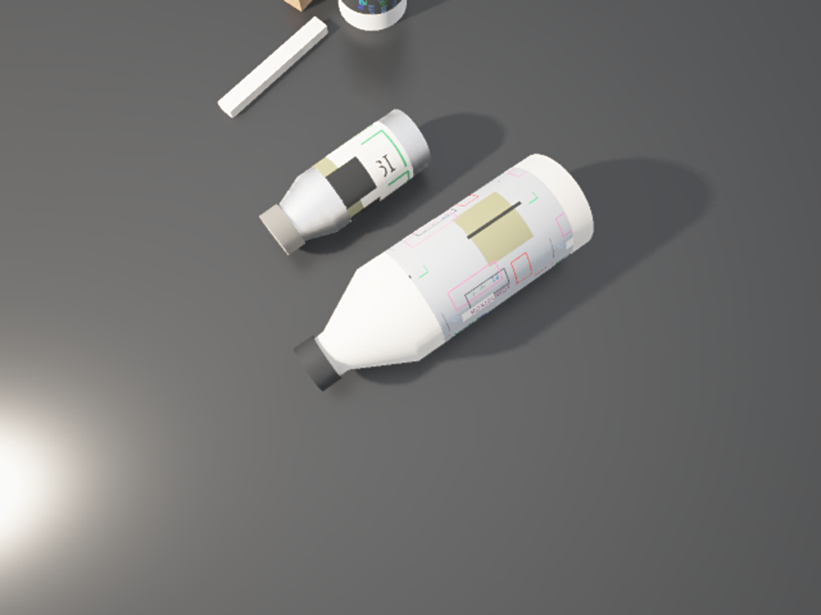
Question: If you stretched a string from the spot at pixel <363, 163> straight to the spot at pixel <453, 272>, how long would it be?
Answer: 9.6 cm

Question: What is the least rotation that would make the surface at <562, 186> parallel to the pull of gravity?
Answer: 86 degrees

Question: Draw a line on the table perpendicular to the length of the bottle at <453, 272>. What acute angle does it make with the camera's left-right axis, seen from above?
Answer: 55 degrees

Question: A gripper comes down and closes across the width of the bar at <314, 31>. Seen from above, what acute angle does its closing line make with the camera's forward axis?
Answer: 48 degrees

